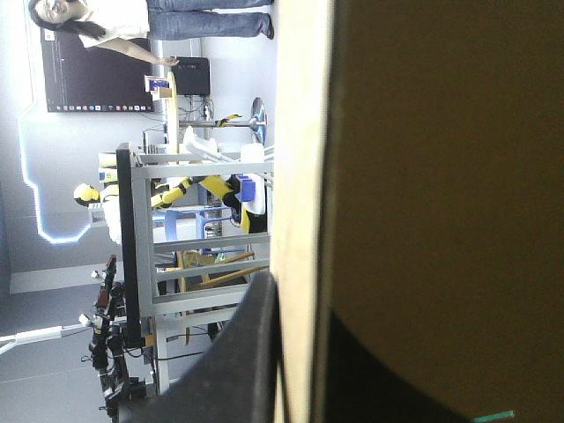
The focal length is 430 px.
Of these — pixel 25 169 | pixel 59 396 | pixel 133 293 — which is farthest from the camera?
pixel 25 169

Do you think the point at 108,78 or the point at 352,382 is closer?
the point at 352,382

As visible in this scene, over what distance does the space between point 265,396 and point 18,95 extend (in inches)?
232.88

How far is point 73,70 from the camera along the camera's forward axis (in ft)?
17.00

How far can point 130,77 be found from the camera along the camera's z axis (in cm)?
538.9

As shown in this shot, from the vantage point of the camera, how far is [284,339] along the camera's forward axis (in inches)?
3.99

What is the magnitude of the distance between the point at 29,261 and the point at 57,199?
2.787 ft

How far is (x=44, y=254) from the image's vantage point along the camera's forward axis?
5450mm

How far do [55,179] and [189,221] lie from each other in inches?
75.52

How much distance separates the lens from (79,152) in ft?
17.48

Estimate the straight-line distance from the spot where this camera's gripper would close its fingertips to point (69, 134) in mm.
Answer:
5760

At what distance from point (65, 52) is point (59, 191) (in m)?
1.65

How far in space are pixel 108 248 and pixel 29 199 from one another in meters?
1.07

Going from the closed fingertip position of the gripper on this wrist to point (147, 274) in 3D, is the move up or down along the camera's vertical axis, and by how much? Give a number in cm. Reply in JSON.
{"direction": "down", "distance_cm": 43.5}

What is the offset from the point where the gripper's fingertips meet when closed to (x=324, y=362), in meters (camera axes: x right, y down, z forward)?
(0.006, -0.002, -0.047)

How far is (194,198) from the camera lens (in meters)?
4.96

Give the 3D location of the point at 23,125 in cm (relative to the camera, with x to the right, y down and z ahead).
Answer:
(-295.3, -74.4, 510.1)

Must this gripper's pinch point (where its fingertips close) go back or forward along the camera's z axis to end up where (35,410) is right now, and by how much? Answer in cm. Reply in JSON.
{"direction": "forward", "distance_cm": 309.4}

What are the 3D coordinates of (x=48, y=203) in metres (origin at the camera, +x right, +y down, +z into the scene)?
(-2.781, 0.164, 5.332)

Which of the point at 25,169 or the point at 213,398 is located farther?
the point at 25,169

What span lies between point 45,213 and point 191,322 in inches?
140.99

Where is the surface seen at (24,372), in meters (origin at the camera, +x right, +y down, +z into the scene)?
(-2.045, 1.474, 3.543)

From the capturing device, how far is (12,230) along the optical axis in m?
5.27

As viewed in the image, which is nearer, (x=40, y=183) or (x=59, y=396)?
(x=59, y=396)

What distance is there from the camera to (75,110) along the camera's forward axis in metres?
5.27

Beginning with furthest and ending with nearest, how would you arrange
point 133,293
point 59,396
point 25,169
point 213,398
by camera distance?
1. point 25,169
2. point 59,396
3. point 133,293
4. point 213,398

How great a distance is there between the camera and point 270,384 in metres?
0.07
